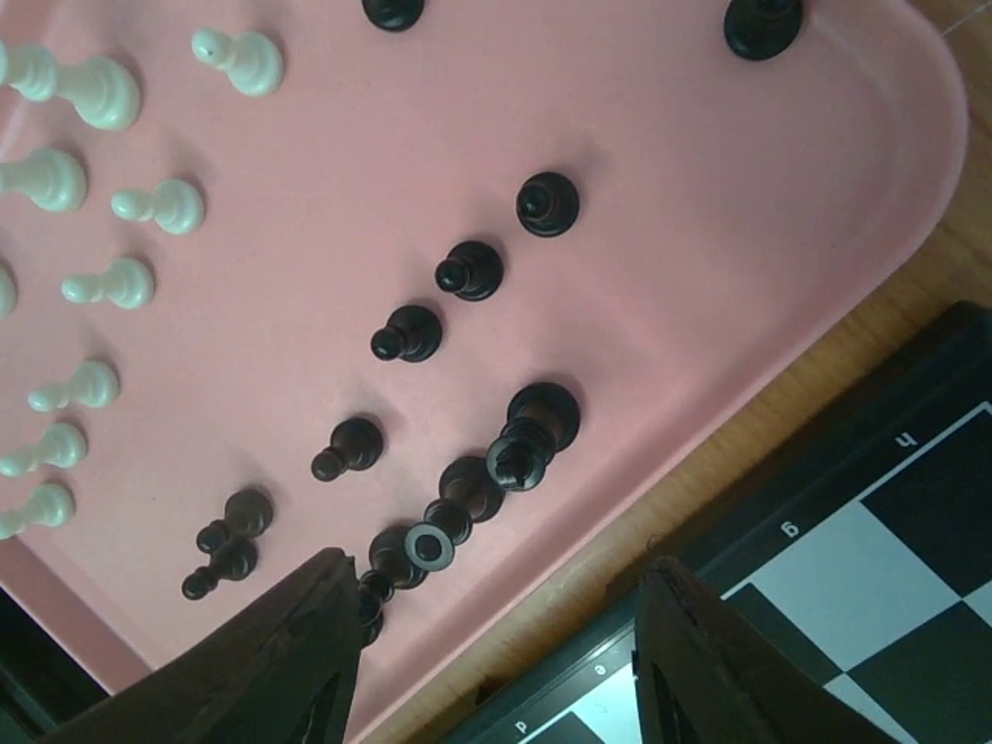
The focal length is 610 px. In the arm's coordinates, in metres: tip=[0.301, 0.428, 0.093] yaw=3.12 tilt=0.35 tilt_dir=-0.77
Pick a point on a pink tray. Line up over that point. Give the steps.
Pink tray: at (755, 194)
Going straight down, the gripper lands at: (572, 448)
Offset right in the image ≈ 0.040 m
Offset up in the image ≈ 0.065 m
Image right, in the arm's axes = (cos(yaw), sin(yaw)) = (cos(3.12), sin(3.12)) = (-1.000, 0.022)
Image up, in the arm's axes = (-sin(yaw), cos(yaw)) = (-0.022, -1.000)
Move = offset right · image right + offset up · image up = 0.040 · (-1.000, 0.022) + 0.065 · (-0.022, -1.000) = (-0.041, -0.064) m
New position = tip + move = (0.301, 0.428) + (-0.041, -0.064) = (0.260, 0.364) m
Length of the move = √((-0.041)² + (-0.064)²) = 0.076 m
Lined up before moving (within 0.02 m)? 0.076 ≥ 0.02, so no
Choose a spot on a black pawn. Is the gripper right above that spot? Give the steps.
Black pawn: at (357, 437)
Going straight down, the gripper lands at: (572, 448)
Offset right in the image ≈ -0.062 m
Offset up in the image ≈ -0.002 m
Image right, in the arm's axes = (cos(yaw), sin(yaw)) = (cos(3.12), sin(3.12)) = (-1.000, 0.022)
Image up, in the arm's axes = (-sin(yaw), cos(yaw)) = (-0.022, -1.000)
Move = offset right · image right + offset up · image up = -0.062 · (-1.000, 0.022) + (-0.002) · (-0.022, -1.000) = (0.062, 0.001) m
New position = tip + move = (0.301, 0.428) + (0.062, 0.001) = (0.363, 0.429) m
Length of the move = √(0.062² + 0.001²) = 0.062 m
Lined up (within 0.02 m)? 0.062 ≥ 0.02, so no
